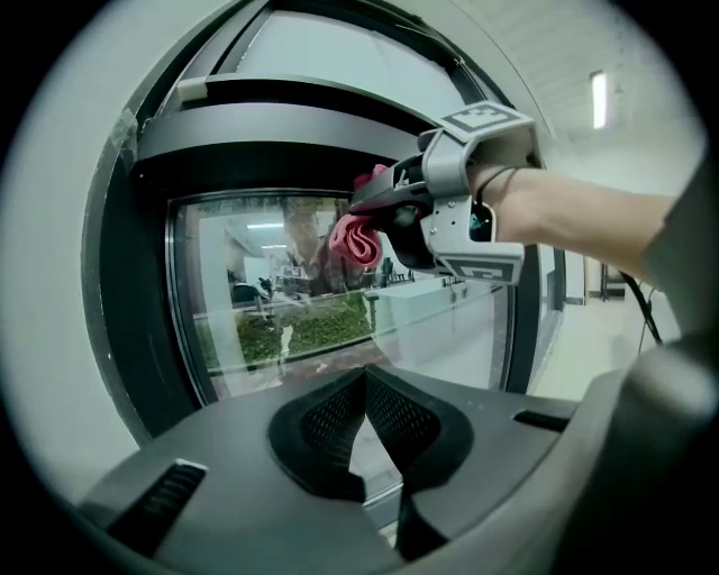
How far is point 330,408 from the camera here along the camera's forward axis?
0.224 feet

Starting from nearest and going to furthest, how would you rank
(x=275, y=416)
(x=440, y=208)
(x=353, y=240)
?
1. (x=275, y=416)
2. (x=440, y=208)
3. (x=353, y=240)

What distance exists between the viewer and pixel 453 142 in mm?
84

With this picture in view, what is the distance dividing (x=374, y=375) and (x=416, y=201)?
0.478 ft

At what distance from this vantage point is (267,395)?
63 mm

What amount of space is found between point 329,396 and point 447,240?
107 millimetres

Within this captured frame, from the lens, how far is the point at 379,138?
0.176m

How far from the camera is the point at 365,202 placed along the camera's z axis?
0.549 feet

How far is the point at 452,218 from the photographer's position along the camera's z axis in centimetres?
9.4

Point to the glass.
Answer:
(270, 291)

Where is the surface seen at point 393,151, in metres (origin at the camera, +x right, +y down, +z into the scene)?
(0.044, -0.178, 0.187)

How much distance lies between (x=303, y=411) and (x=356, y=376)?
0.043 m

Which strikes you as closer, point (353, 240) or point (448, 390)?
point (448, 390)

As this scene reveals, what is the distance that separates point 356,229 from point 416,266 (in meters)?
0.084

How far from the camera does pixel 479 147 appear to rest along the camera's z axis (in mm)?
88

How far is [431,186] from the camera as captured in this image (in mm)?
100

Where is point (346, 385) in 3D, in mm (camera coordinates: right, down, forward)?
(-7, 53, 81)

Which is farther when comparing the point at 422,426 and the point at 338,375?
the point at 338,375
